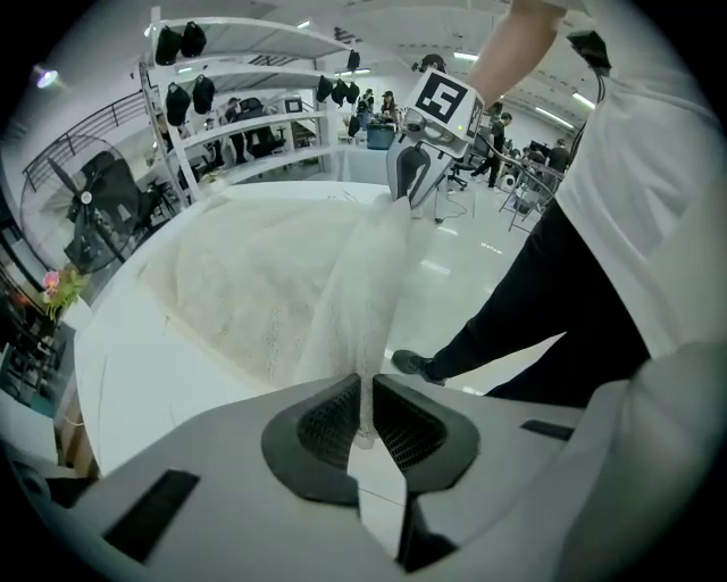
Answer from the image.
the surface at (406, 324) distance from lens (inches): 40
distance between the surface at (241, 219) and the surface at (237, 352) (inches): 11
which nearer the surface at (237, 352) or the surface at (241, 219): surface at (237, 352)
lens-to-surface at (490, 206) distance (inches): 85
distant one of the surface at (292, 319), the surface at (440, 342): surface at (440, 342)
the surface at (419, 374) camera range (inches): 32
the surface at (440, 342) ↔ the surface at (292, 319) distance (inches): 38
